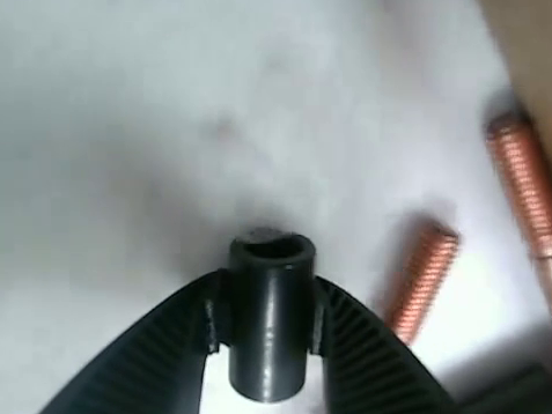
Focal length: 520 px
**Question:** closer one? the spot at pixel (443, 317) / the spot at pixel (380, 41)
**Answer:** The spot at pixel (380, 41).

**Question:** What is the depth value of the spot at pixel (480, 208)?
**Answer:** 122 mm.

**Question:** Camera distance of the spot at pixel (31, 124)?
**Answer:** 113 mm.

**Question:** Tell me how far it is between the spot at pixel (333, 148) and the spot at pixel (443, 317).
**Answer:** 54 mm.

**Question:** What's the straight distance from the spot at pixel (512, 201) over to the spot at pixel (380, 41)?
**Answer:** 49 mm.

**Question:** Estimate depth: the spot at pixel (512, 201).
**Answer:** 121 mm.

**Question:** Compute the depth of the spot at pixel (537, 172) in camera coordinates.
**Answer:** 116 mm.

